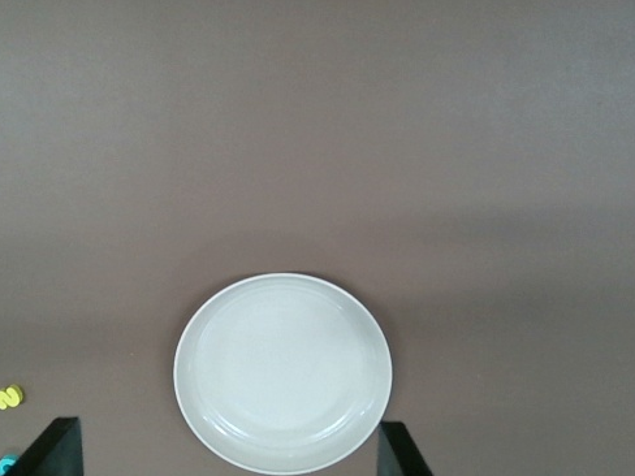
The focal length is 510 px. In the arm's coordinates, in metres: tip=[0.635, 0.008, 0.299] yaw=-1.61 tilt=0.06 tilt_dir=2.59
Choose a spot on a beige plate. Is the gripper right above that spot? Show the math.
Beige plate: pixel (283, 371)
Where the gripper would land: (261, 260)
Gap right in the image ≈ 0.018 m
Gap up in the image ≈ -0.107 m
Image right, in the arm's axes = (cos(yaw), sin(yaw)) = (cos(-1.61), sin(-1.61)) = (-0.039, -0.999)
Image up, in the arm's axes = (-sin(yaw), cos(yaw)) = (0.999, -0.039)
Move = gap right × image right + gap up × image up = 0.018 × (-0.039, -0.999) + (-0.107) × (0.999, -0.039) = (-0.108, -0.014) m
Goal = tip + move = (0.635, 0.008) + (-0.108, -0.014) = (0.527, -0.006) m
Length of the move = √((-0.108)² + (-0.014)²) = 0.109 m
Lined up (within 0.02 m)? 0.109 ≥ 0.02, so no
